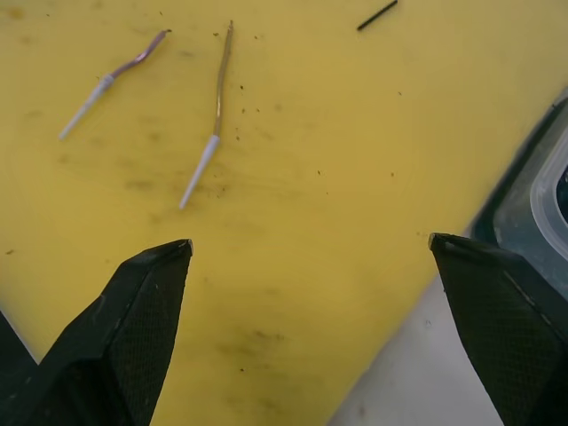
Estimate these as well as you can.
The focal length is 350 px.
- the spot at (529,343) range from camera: 6.4 cm
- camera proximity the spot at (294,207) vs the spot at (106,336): The spot at (106,336)
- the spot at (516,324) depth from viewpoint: 6.7 cm
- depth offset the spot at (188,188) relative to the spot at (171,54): -2.8 cm
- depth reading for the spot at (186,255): 9.9 cm
